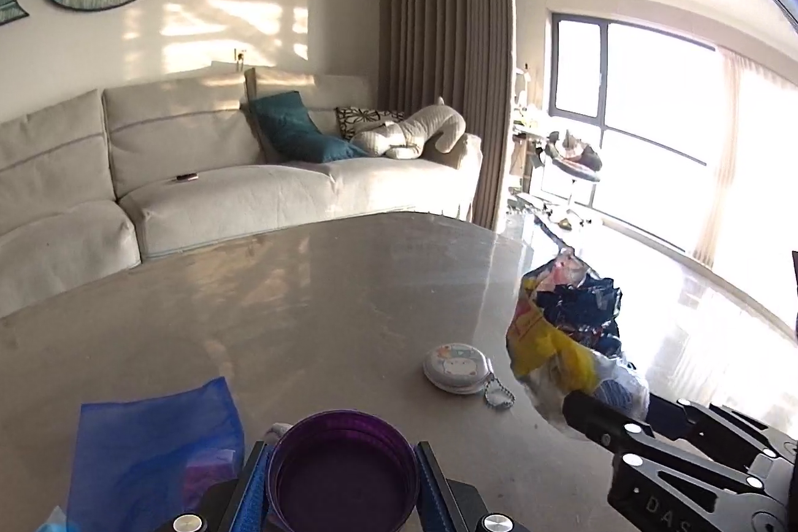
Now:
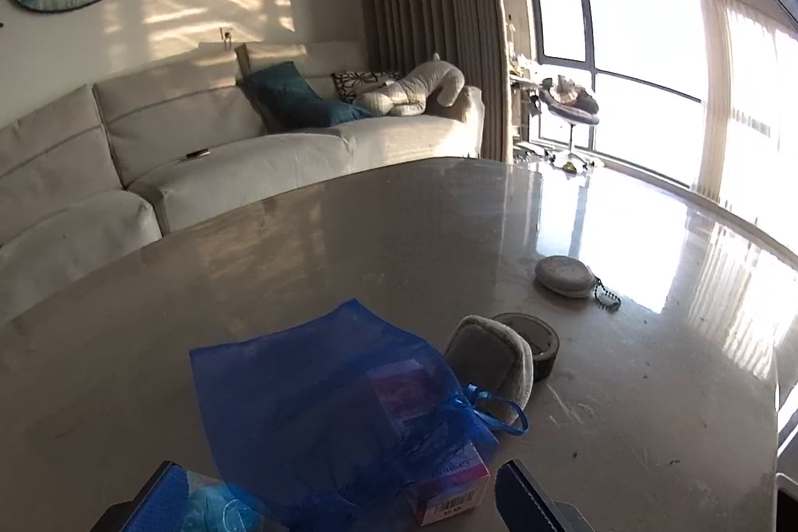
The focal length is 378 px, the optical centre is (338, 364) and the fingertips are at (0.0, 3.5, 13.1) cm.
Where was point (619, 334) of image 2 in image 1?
[494, 440]
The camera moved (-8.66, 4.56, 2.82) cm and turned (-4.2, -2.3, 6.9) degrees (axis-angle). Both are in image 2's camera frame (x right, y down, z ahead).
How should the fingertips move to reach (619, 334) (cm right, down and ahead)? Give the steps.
Match in image 1: (494, 440)
Lens distortion: too large to triangulate
Depth by eye ≈ 23.3 cm
Right of the camera ≈ 21.8 cm
Down from the camera ≈ -2.4 cm
Offset = (right, down, depth) − fingertips = (21.8, -2.4, 23.3) − (0.0, 3.5, 13.1) = (21.8, -5.9, 10.2) cm
Would closing now pinch that exact spot? no
